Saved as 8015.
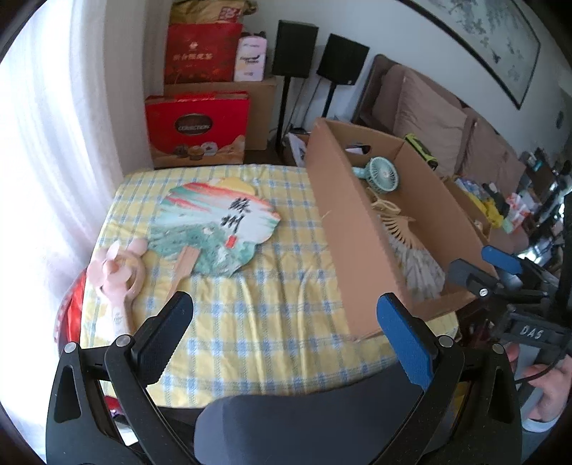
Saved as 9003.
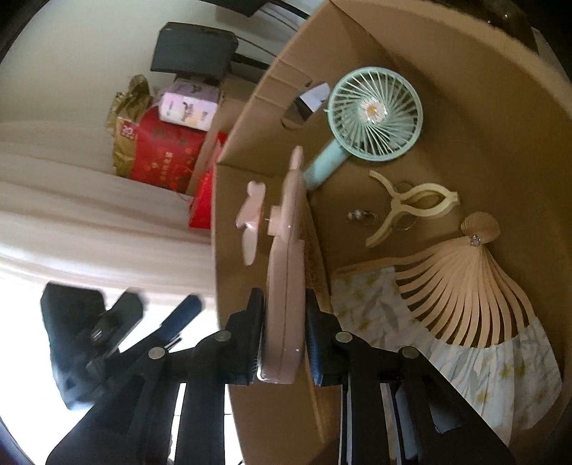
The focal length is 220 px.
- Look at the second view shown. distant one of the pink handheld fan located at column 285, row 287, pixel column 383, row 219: Pixel column 383, row 219
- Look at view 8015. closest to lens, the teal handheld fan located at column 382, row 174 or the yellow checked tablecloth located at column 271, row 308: The yellow checked tablecloth
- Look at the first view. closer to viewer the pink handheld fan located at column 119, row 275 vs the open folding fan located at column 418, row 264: The pink handheld fan
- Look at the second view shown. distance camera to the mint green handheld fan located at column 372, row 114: 146 millimetres
